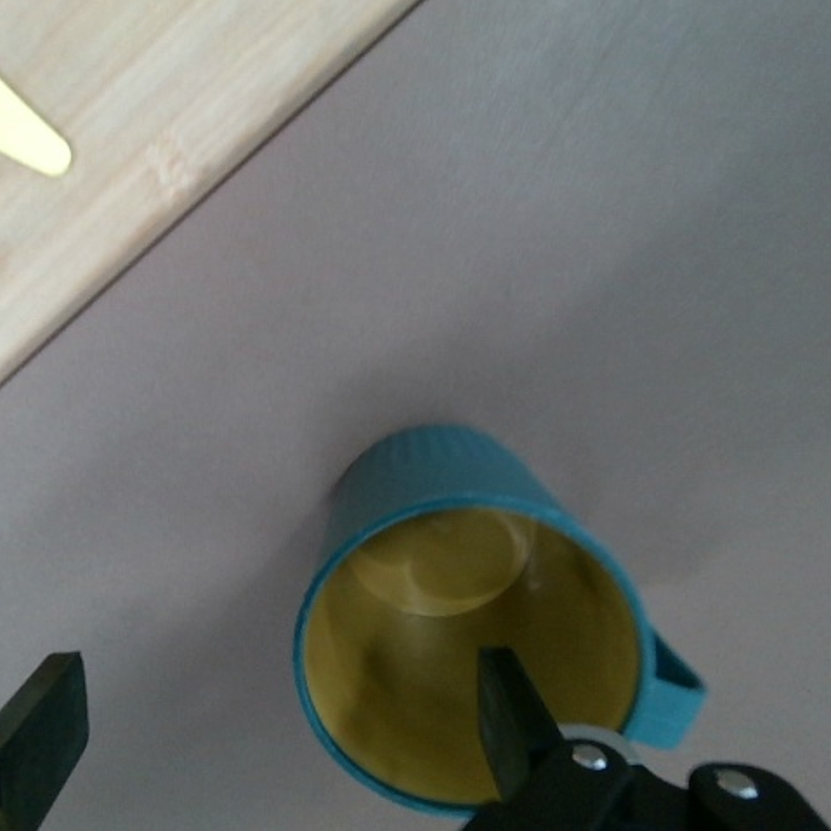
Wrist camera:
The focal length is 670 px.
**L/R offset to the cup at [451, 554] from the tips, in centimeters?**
right: 5.7 centimeters

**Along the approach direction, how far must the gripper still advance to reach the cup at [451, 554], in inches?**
~3.2 inches

